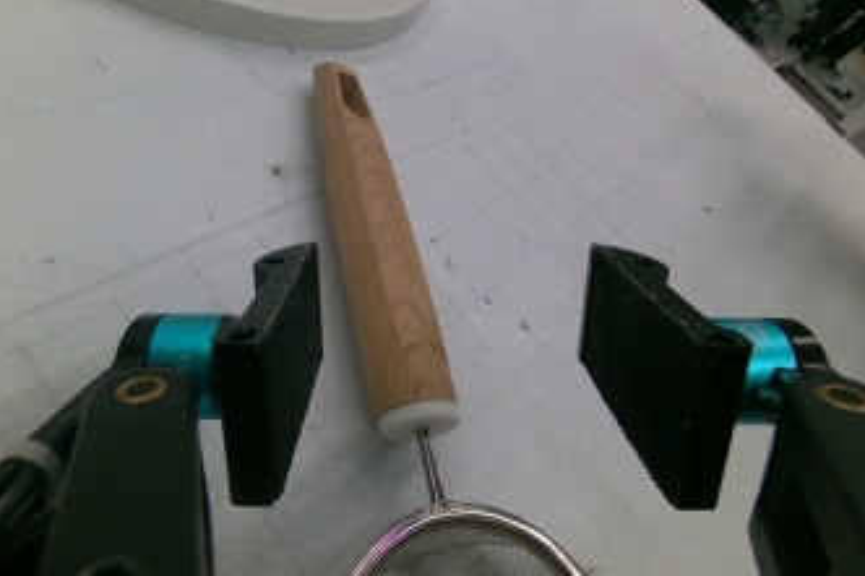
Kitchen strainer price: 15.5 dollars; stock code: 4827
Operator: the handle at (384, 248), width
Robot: About 2.0 cm
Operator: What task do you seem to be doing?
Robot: I seem to be lining up my gripper to pick up a strainer by its wooden handle.
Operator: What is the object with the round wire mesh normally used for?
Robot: Straining or sifting food
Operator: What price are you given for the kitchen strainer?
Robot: The price given for the kitchen strainer is 15.5 dollars.
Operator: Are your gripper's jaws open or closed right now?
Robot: Open
